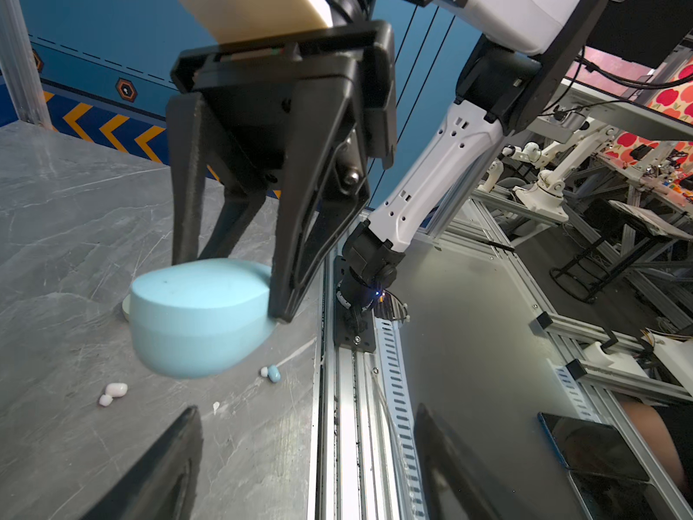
For the spot at pixel (267, 333) versus the whitish earbud @ (112, 392), closer to the camera is the spot at pixel (267, 333).
From the lens, the spot at pixel (634, 445) is about 0.580 meters away.
The camera's distance to the spot at pixel (418, 60) comes out to 0.600 meters.
The distance between the lens and the spot at pixel (77, 71) is 0.555 meters.
From the look of it, the spot at pixel (279, 437) is 0.348 meters from the camera.
Looking through the camera, the spot at pixel (378, 379) is about 0.457 meters away.
The distance separating the whitish earbud @ (112, 392) and the spot at pixel (378, 379) is roughly 0.347 meters.
